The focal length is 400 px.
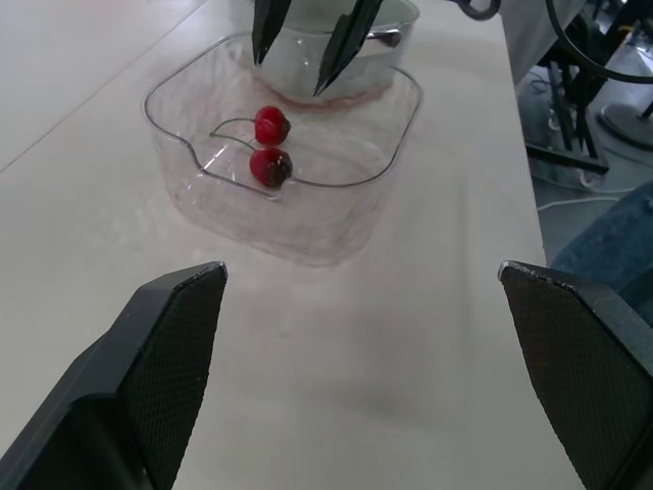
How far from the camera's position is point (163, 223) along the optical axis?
273 millimetres

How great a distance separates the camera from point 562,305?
0.077 meters

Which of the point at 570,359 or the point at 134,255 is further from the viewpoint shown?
the point at 134,255

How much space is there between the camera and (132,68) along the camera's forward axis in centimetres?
39.1

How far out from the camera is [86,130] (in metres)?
0.325

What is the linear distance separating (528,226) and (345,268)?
0.155 m

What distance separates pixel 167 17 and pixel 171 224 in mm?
342

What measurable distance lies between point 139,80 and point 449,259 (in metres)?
0.328

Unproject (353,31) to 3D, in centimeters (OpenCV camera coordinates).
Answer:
(1.4, -12.4, 22.9)

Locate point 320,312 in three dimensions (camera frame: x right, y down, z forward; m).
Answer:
(-0.005, 0.039, 0.243)

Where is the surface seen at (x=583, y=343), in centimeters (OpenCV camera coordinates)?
(4.4, 1.7, 7.0)

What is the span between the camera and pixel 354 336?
0.234 meters

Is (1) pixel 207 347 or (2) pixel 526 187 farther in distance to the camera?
(2) pixel 526 187

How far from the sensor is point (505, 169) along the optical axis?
0.357 m

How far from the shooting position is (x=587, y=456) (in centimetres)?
6.9

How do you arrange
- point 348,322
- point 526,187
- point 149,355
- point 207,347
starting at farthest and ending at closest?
point 526,187, point 348,322, point 207,347, point 149,355

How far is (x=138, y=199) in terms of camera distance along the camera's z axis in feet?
0.931

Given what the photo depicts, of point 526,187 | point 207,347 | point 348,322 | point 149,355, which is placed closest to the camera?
point 149,355

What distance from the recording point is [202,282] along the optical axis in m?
0.084

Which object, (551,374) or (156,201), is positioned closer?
(551,374)

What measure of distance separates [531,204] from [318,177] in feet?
0.579

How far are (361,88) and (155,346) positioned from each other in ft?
1.147
